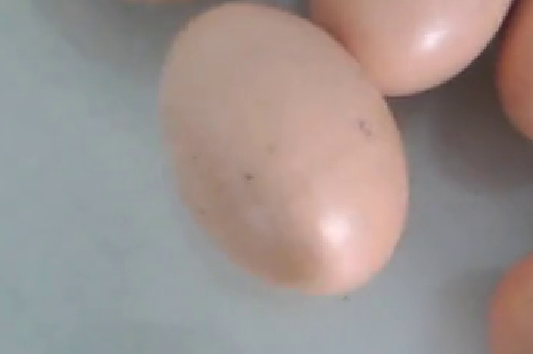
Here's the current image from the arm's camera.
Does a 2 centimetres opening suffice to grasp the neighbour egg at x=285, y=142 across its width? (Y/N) N.
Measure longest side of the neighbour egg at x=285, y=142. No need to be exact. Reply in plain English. About 5 centimetres, I think.
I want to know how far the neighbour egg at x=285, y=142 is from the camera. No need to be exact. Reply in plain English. The camera is 12 centimetres from the neighbour egg at x=285, y=142.
